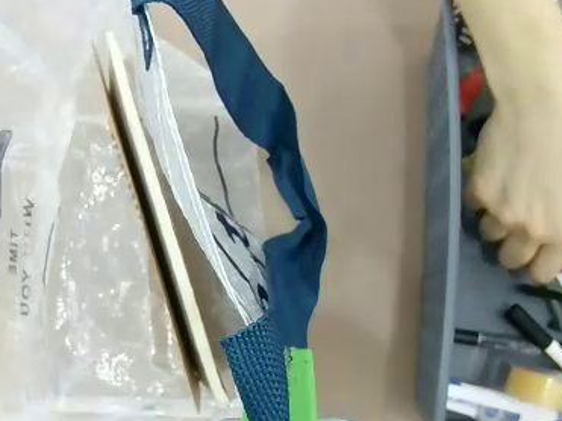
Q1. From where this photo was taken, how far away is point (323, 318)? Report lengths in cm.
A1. About 38.9cm

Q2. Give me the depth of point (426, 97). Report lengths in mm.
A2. About 414mm

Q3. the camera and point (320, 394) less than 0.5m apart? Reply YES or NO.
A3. YES

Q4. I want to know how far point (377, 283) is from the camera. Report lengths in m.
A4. About 0.391m

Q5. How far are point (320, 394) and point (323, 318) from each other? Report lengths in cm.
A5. About 5.5cm

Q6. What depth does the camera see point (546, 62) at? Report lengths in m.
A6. About 0.265m

